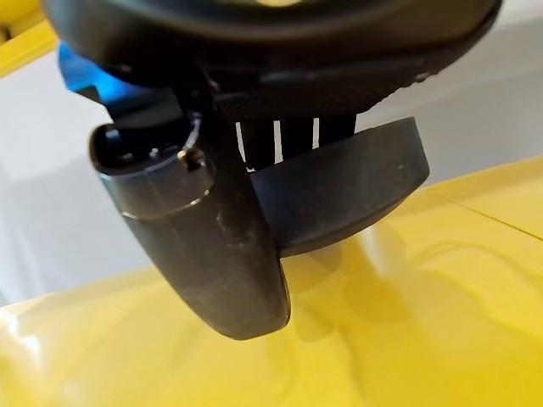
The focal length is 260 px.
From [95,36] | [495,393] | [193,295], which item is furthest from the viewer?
[495,393]

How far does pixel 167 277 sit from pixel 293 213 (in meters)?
0.039

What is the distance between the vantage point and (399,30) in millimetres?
44

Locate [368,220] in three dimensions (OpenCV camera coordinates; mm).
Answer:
(30, 3, 79)

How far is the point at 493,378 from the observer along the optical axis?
0.119 m

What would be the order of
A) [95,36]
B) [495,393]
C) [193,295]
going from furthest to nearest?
[495,393], [193,295], [95,36]

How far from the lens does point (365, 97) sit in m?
0.062

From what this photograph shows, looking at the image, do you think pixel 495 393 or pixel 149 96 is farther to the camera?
pixel 495 393

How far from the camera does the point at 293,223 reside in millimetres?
78

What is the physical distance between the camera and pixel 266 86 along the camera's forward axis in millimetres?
52

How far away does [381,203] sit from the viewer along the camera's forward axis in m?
0.080

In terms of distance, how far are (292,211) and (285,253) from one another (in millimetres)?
13

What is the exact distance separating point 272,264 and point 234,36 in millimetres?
53

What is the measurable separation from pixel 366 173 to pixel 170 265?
0.063m

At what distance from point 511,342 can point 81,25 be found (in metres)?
0.200

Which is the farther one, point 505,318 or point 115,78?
point 505,318

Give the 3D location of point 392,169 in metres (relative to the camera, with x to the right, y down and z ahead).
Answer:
(0.039, -0.014, 0.082)

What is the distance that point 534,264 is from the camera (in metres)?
0.156

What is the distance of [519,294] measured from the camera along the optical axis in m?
0.145

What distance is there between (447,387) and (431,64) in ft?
0.477

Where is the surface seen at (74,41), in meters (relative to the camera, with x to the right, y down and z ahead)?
(-0.034, -0.029, 0.044)

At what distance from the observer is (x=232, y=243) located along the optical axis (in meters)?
0.061

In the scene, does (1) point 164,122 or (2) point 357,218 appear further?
(2) point 357,218
